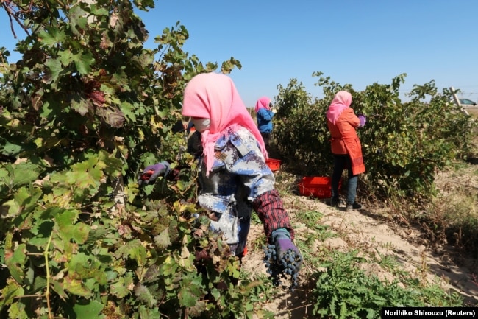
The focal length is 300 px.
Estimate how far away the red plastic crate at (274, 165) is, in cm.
531.6
